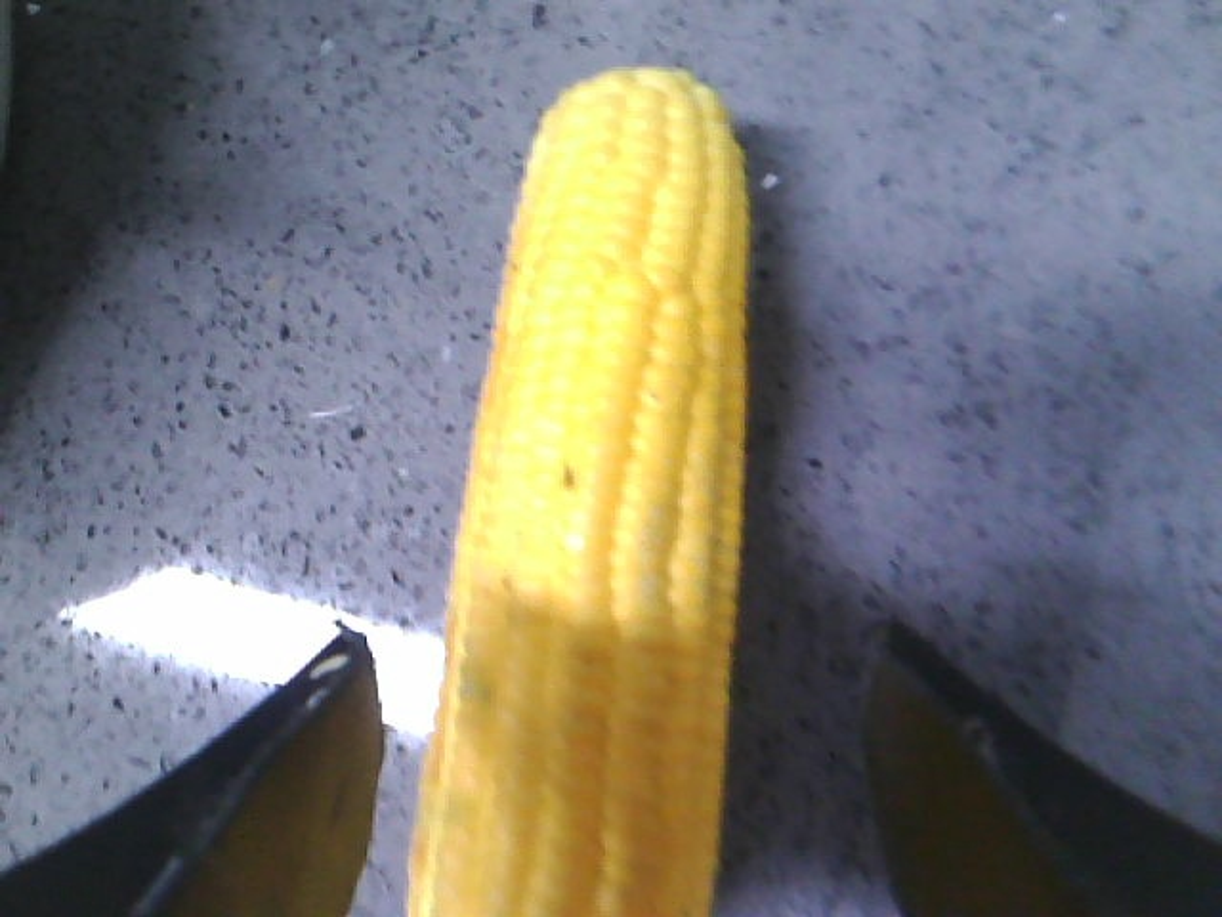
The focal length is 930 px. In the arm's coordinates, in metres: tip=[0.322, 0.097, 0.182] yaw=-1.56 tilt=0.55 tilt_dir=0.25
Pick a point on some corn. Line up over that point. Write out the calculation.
Corn: at (602, 499)
Where the gripper would land: (642, 678)
Offset right in the image ~ -0.005 m
Offset up in the image ~ 0.026 m
Image right, in the arm's axes = (cos(yaw), sin(yaw)) = (cos(-1.56), sin(-1.56)) = (0.011, -1.000)
Image up, in the arm's axes = (-sin(yaw), cos(yaw)) = (1.000, 0.011)
Move = offset right * image right + offset up * image up = -0.005 * (0.011, -1.000) + 0.026 * (1.000, 0.011) = (0.026, 0.005) m
Goal = tip + move = (0.322, 0.097) + (0.026, 0.005) = (0.348, 0.102) m
Distance to move = sqrt(0.026**2 + 0.005**2) = 0.026 m
Lined up to begin with (within 0.02 m)? 0.026 >= 0.02, so no
